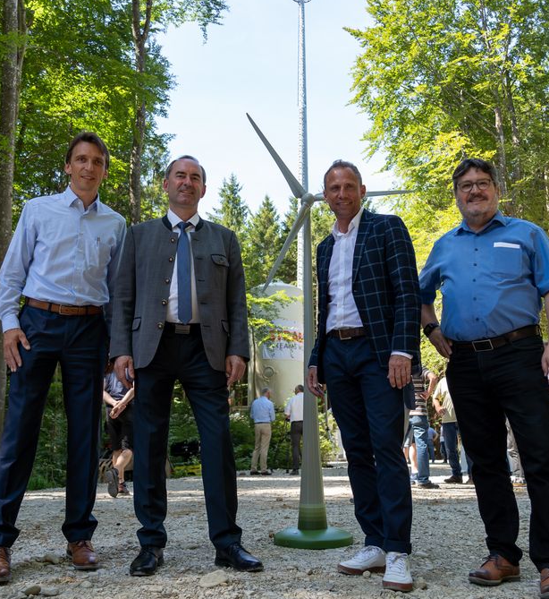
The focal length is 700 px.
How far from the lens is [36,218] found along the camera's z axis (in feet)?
13.5

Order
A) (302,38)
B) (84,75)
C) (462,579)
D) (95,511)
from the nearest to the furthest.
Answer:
1. (462,579)
2. (95,511)
3. (84,75)
4. (302,38)

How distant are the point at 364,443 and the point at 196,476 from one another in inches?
431

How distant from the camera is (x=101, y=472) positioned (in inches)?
407

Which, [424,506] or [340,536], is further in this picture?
[424,506]

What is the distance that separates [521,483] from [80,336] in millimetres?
7445

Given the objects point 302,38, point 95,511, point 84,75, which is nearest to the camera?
point 95,511

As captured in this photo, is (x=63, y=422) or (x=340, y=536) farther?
(x=63, y=422)

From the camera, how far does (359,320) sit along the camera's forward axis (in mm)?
3955

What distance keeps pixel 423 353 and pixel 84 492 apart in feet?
54.5

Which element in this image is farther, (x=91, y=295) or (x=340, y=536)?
(x=340, y=536)

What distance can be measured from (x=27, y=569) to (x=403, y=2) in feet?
62.4

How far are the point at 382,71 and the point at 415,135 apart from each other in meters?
2.07

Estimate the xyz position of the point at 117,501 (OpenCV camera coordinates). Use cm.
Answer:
(-176, 226, 793)

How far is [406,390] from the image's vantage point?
380cm

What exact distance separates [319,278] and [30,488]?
900 cm

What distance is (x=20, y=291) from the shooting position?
408 cm

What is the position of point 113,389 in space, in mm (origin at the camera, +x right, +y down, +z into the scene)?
(-1818, 1017, 7953)

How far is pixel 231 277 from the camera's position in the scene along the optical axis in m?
4.27

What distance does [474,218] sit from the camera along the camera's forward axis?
153 inches

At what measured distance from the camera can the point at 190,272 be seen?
4076 mm

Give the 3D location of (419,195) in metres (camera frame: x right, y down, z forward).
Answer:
(4.18, -2.98, 19.95)

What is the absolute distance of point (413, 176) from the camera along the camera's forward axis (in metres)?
19.9
